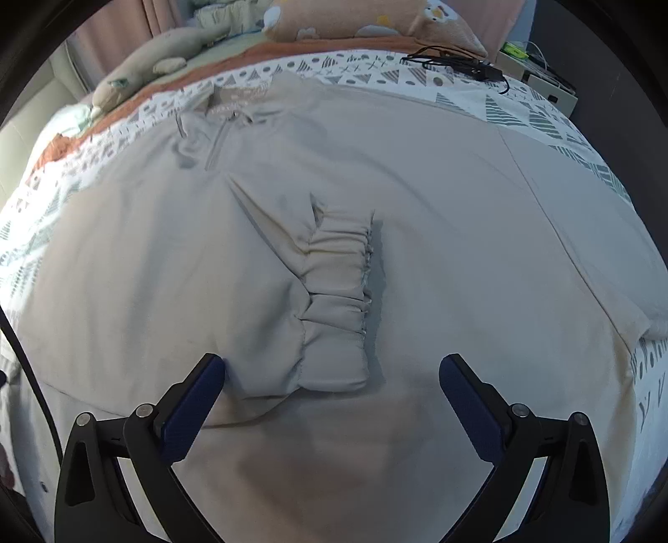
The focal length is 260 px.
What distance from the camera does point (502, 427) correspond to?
57mm

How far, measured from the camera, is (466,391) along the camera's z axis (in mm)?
83

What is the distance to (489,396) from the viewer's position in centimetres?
7.3

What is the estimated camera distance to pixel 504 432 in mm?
56

